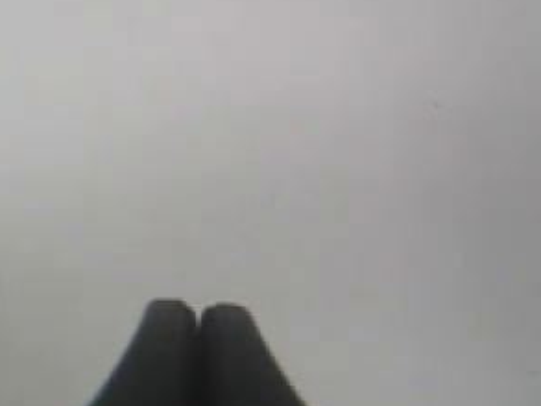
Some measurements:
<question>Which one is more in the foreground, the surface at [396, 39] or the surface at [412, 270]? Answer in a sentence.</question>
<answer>The surface at [412, 270] is closest.</answer>
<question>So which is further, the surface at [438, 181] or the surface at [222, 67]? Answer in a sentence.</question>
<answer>The surface at [222, 67] is deeper.</answer>
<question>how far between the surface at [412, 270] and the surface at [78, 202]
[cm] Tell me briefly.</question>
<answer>Around 13.2 centimeters, point to point.</answer>
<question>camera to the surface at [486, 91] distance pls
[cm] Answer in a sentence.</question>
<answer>The camera is 40.9 centimeters from the surface at [486, 91].</answer>
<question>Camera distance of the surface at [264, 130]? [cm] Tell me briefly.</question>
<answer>39.1 centimeters.</answer>
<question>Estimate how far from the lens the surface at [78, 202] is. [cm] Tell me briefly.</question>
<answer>Looks like 35.8 centimeters.</answer>
